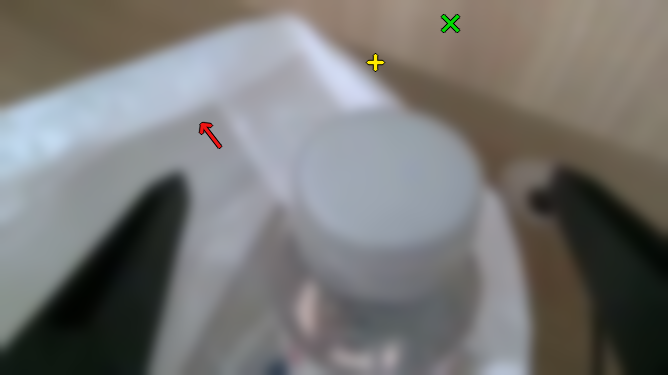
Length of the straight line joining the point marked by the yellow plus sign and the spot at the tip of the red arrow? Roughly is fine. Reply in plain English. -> Measured in 3D, the distance from the point marked by the yellow plus sign to the spot at the tip of the red arrow is 176mm.
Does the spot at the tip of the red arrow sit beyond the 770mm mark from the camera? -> no
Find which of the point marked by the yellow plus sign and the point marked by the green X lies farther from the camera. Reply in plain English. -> Seen from the camera, of the point marked by the yellow plus sign and the point marked by the green X the further one is the point marked by the yellow plus sign.
